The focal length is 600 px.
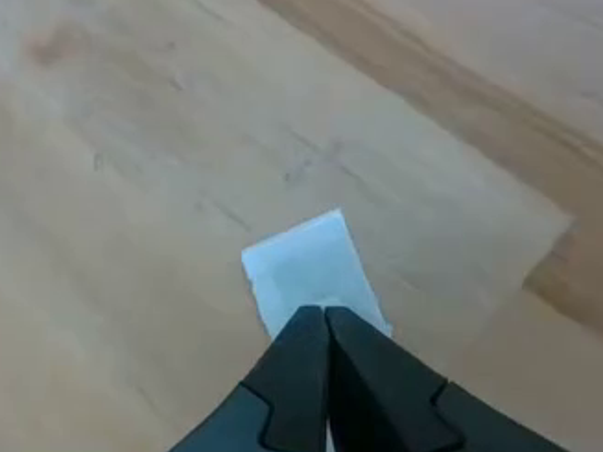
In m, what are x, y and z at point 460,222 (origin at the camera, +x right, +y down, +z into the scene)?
(0.022, 0.000, 0.083)

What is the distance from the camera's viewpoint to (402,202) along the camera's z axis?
0.086m

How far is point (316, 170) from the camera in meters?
0.089

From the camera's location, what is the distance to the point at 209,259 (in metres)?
0.096

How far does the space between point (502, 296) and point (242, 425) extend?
4.0cm

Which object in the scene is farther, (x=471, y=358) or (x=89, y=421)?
(x=89, y=421)

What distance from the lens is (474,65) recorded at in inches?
3.21

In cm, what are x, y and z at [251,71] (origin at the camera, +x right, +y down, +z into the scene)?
(-0.8, -2.3, 9.1)

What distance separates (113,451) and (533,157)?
83 mm

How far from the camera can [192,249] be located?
0.317ft

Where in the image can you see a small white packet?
(308, 270)

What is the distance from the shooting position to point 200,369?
9.7cm

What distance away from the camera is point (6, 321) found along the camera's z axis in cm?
10.9

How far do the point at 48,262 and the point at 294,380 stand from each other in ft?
0.179

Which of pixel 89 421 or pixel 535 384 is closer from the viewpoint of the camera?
pixel 535 384

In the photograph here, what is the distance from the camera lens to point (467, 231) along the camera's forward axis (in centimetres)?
8.3

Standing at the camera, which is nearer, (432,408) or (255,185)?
(432,408)
